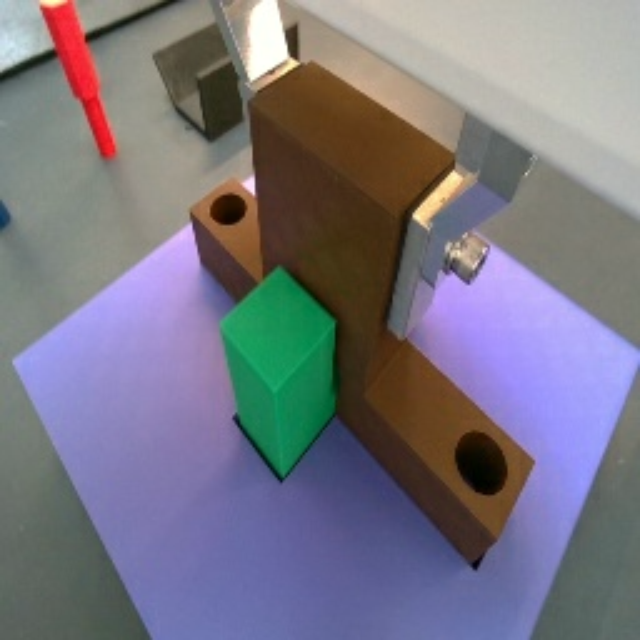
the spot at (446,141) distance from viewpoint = 0.377 metres.
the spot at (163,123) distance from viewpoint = 0.390 metres.
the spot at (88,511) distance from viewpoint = 0.162 metres.
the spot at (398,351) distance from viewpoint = 0.176 metres.
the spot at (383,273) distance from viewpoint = 0.121 metres.
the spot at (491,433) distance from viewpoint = 0.159 metres.
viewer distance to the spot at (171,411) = 0.183 metres.
